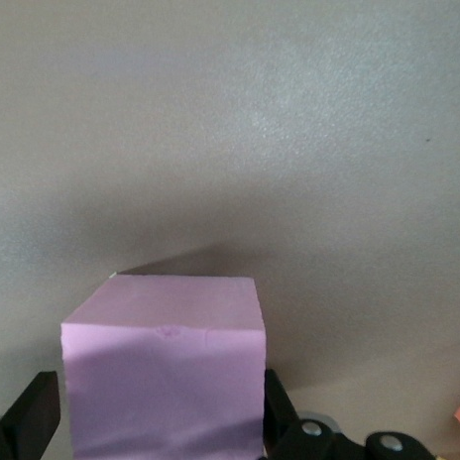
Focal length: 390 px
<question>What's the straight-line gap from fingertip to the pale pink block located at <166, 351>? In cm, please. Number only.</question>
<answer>5.7</answer>
